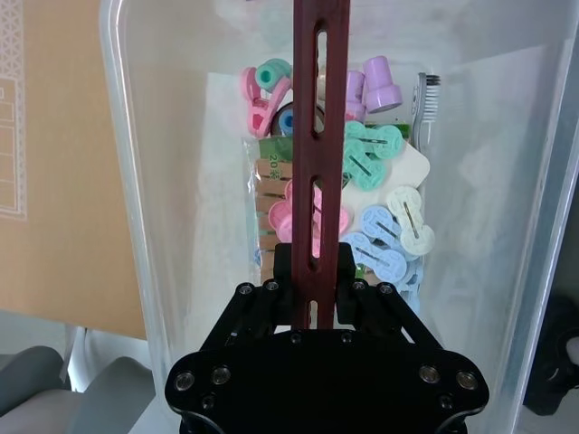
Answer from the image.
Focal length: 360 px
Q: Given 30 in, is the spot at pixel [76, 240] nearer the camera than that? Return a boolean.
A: True
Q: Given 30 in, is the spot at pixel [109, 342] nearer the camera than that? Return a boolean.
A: True
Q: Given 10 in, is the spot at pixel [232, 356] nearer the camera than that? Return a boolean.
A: True
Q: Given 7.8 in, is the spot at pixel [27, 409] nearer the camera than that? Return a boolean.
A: False
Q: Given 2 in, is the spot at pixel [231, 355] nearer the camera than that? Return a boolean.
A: False
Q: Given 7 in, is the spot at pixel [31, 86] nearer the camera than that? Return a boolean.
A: False
